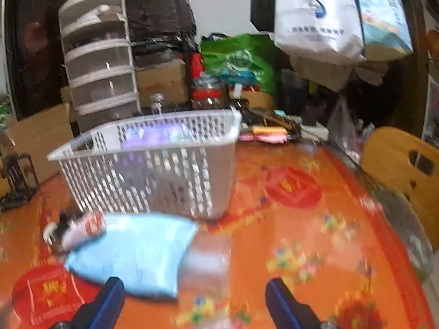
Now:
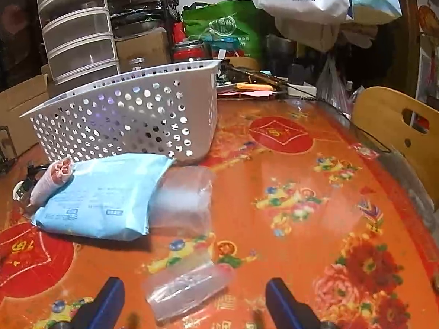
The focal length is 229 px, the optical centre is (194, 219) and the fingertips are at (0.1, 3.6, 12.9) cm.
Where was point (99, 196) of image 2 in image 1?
[133, 256]
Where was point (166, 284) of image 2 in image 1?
out of view
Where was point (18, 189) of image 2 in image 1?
[50, 232]
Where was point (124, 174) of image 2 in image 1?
[155, 237]
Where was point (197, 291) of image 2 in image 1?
out of view
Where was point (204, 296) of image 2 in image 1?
out of view
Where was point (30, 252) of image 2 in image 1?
[64, 294]
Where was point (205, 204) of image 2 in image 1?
[224, 269]
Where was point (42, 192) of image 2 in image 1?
[76, 241]
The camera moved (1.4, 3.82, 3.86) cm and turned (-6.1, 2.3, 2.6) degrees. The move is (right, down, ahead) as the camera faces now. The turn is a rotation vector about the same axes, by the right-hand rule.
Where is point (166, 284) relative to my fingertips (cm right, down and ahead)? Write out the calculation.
Same point in image 1: out of view, so can't triangulate
Estimated depth ≈ 15.9 cm
Right of the camera ≈ -2.0 cm
Down from the camera ≈ 4.7 cm
From the fingertips = (right, down, depth) - fingertips = (-2.0, 4.7, 15.9) - (0.1, 3.6, 12.9) = (-2.1, 1.1, 3.0) cm
Between the fingers? no
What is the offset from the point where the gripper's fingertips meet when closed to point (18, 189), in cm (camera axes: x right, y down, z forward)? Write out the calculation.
Same point in image 1: (50, 232)
Lens distortion: too large to triangulate
Estimated depth ≈ 22.5 cm
Right of the camera ≈ -22.4 cm
Down from the camera ≈ -3.8 cm
From the fingertips = (right, down, depth) - fingertips = (-22.4, -3.8, 22.5) - (0.1, 3.6, 12.9) = (-22.5, -7.4, 9.6) cm
Between the fingers? no
